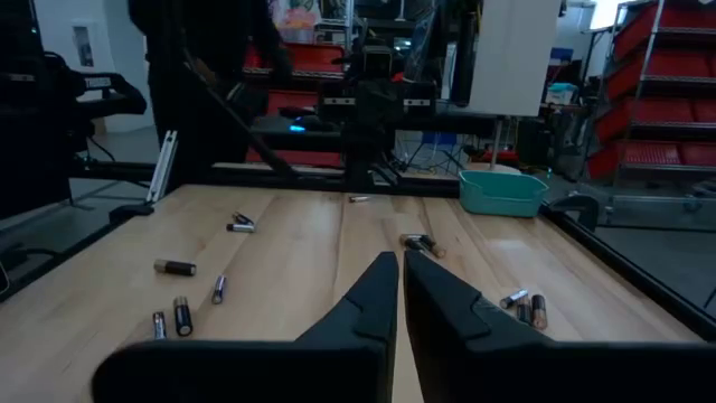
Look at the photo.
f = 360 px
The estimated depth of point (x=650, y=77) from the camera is 243 centimeters.
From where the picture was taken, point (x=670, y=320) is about 40 centimeters away.
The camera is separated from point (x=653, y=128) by 267 centimeters.
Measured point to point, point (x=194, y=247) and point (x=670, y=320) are 58 centimeters apart.
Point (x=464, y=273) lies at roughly 47 centimeters from the camera.
